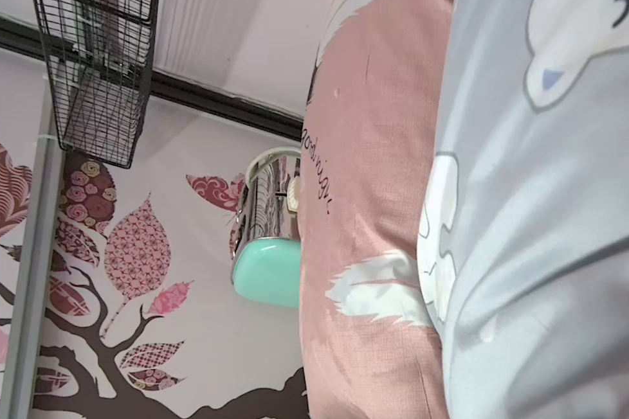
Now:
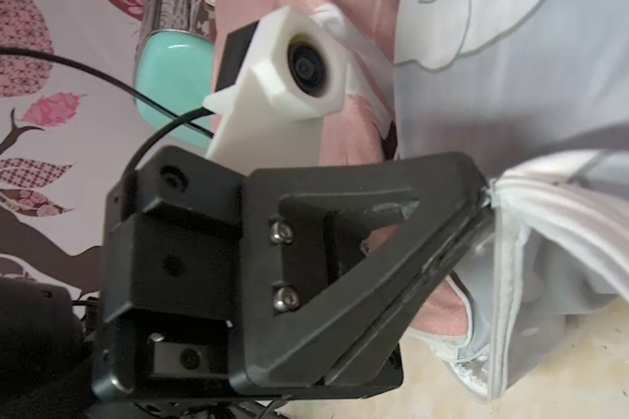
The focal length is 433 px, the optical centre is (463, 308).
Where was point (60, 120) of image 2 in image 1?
[175, 306]
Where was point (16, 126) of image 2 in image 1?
[143, 318]
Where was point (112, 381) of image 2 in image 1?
out of view
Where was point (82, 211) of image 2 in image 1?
[190, 379]
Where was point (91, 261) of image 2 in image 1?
out of view
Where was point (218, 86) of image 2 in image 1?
moved
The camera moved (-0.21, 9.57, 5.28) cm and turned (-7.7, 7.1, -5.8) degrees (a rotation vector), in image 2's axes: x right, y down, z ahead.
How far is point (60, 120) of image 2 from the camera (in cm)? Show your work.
Match in image 1: (175, 306)
Lens distortion: small, but non-square pixels can throw off triangulation
Estimated depth ≈ 61.1 cm
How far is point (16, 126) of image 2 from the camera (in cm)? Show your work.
Match in image 1: (143, 318)
Lens distortion: small, but non-square pixels can throw off triangulation
Estimated depth ≈ 57.9 cm
